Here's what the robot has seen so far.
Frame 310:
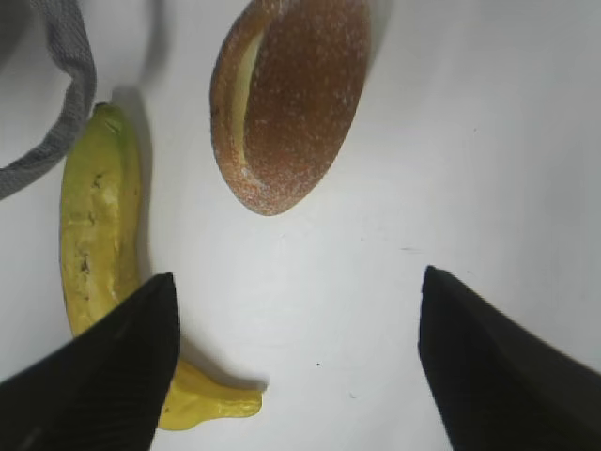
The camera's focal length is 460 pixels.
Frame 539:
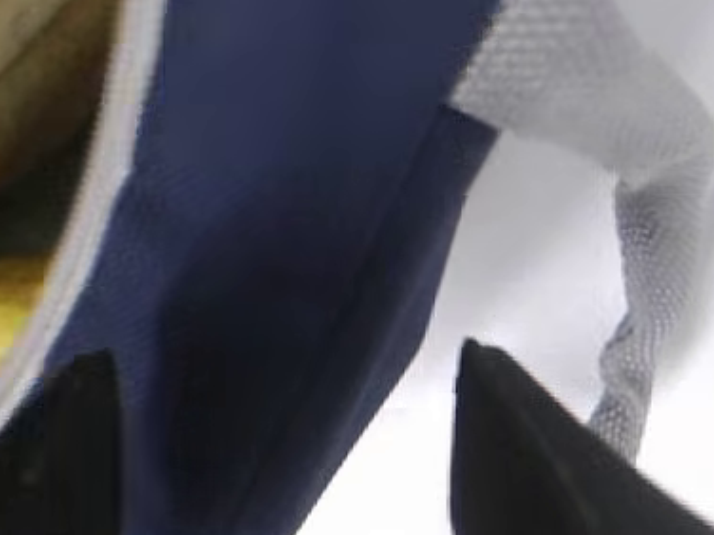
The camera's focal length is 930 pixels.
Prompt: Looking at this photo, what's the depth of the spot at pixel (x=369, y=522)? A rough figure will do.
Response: 299 mm

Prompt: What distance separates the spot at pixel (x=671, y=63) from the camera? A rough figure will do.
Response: 256 mm

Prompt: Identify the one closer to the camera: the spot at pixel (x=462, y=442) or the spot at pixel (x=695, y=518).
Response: The spot at pixel (x=695, y=518)

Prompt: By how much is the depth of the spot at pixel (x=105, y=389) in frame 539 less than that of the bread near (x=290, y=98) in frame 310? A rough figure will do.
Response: 92 mm

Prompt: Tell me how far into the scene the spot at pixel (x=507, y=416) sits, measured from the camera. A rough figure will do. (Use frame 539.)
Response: 100 mm

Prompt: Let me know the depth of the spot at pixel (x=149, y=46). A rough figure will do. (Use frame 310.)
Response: 262 mm

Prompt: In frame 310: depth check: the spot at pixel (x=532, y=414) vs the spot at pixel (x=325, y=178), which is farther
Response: The spot at pixel (x=325, y=178)

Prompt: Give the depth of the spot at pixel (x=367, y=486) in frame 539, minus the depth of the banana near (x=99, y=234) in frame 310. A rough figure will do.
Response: 44 mm

